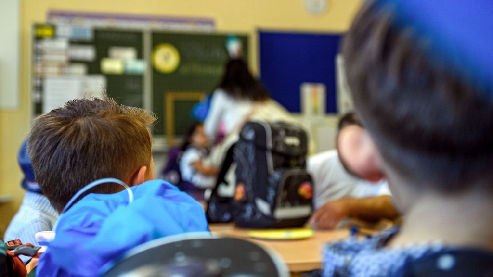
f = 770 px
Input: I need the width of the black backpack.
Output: about 0.34 m
